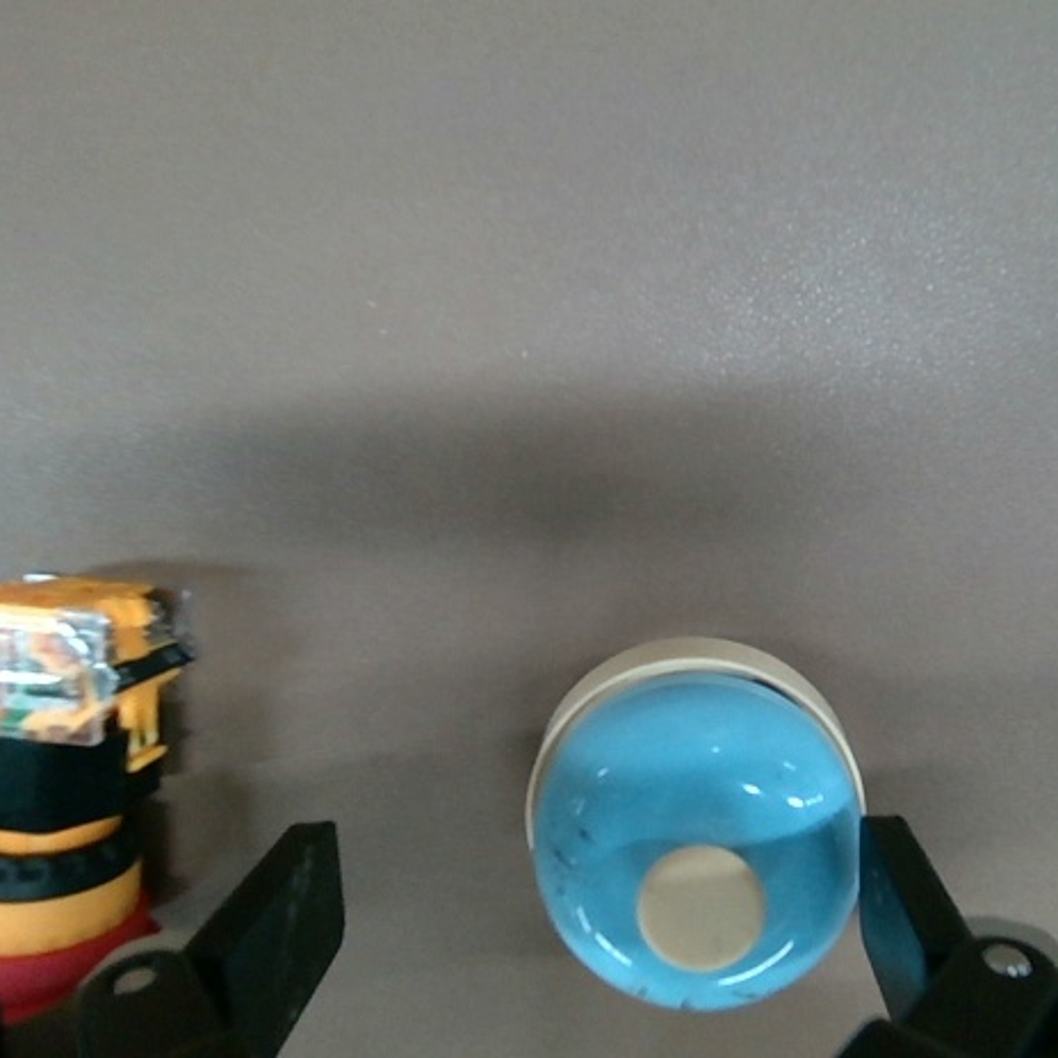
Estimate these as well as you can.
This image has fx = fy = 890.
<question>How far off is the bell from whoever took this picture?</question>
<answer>13.9 cm</answer>
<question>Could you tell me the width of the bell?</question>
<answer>5.6 cm</answer>
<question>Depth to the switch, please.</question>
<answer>14.9 cm</answer>
